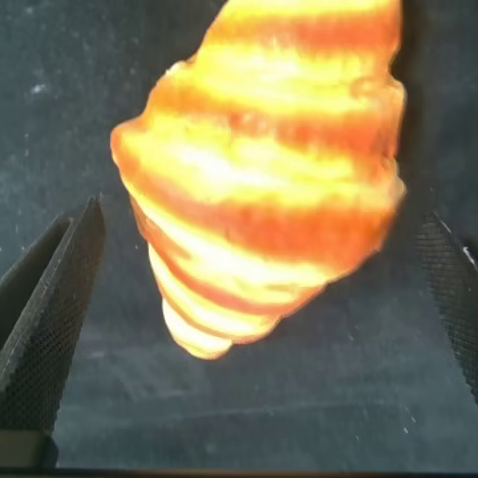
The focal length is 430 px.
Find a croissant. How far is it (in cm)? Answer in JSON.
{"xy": [263, 167], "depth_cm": 9.9}
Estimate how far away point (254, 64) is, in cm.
9.6
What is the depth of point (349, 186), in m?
0.11
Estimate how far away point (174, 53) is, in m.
0.13
